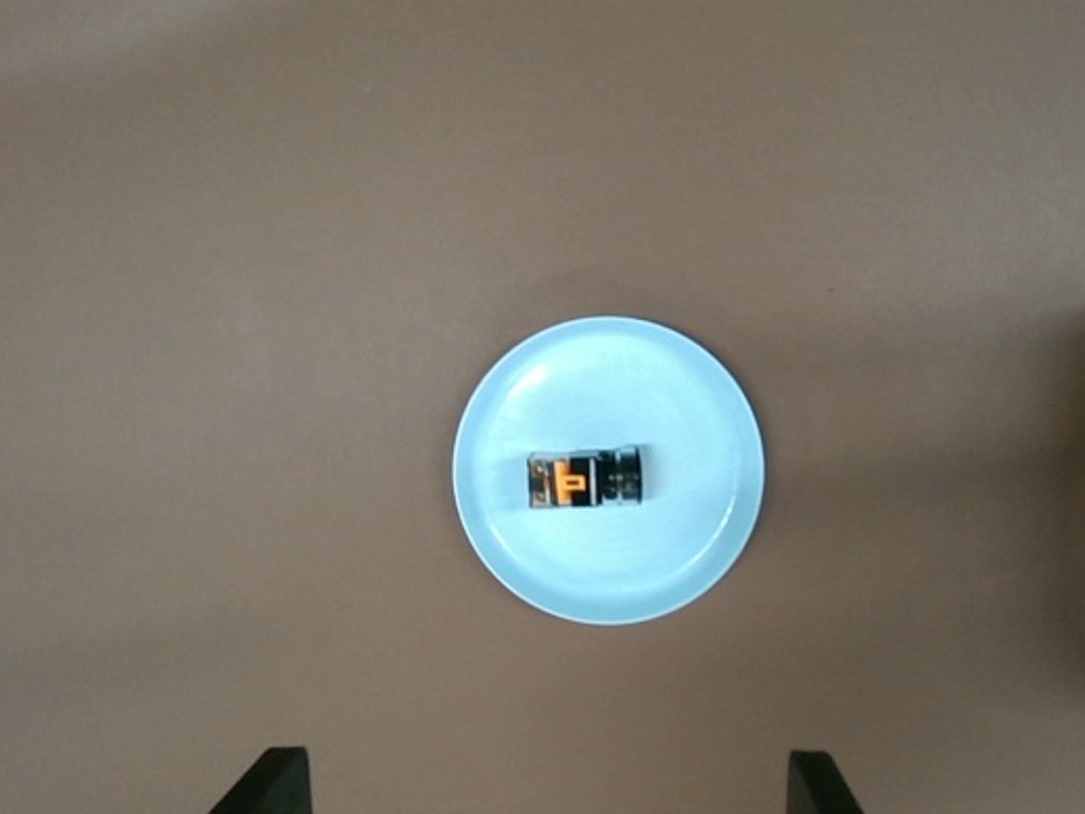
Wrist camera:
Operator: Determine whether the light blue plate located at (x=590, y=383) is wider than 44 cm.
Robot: no
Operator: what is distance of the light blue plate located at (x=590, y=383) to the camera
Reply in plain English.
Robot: Measured from the camera, the light blue plate located at (x=590, y=383) is 0.483 m away.
